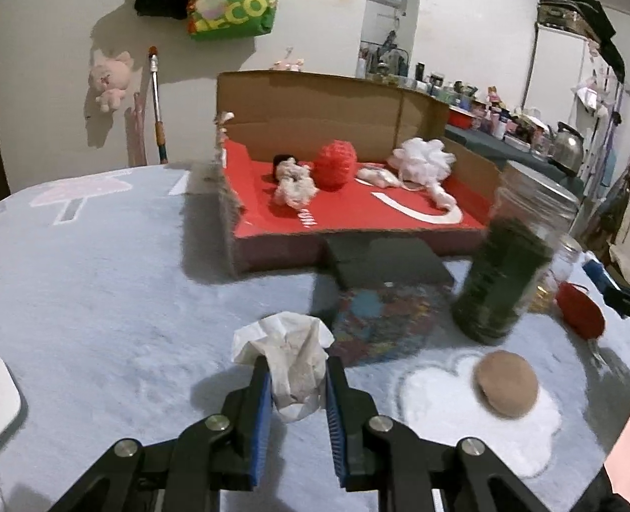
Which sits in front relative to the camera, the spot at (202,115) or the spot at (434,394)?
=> The spot at (434,394) is closest.
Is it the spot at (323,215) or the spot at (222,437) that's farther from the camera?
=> The spot at (323,215) is further.
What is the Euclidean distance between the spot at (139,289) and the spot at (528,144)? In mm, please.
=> Just about 1741 mm.
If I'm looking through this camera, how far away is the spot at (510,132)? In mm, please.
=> About 1316 mm from the camera.
